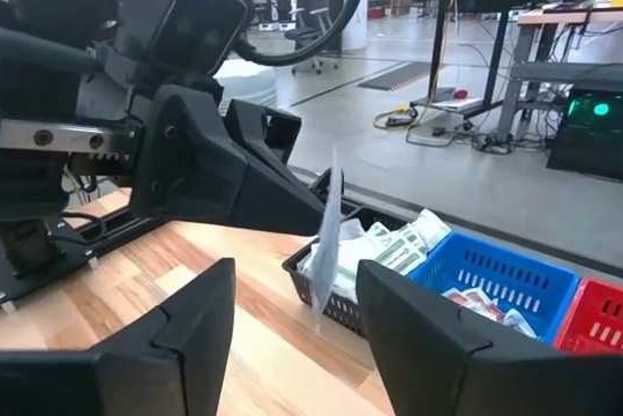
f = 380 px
[request] Tell me the sideways distance I'd have to cover to line up with the blue bin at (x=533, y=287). Report lengths in cm.
[reply] right by 25.0
[request] Suppose you drive the end effector forward by 40 cm. Would you still come up short of the blue bin? True or false?
[reply] false
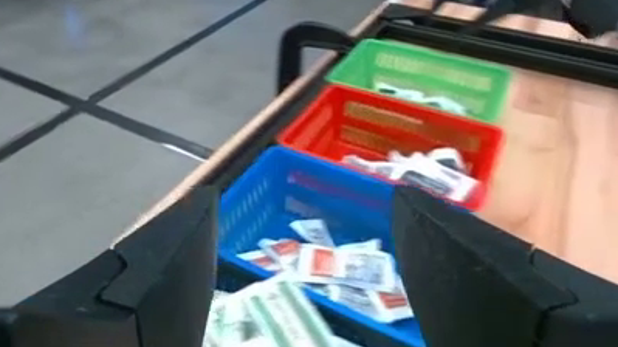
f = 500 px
[request] Suppose you drive the end effector forward by 60 cm. Would you still come up short of the blue bin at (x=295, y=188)? True or false?
[reply] false
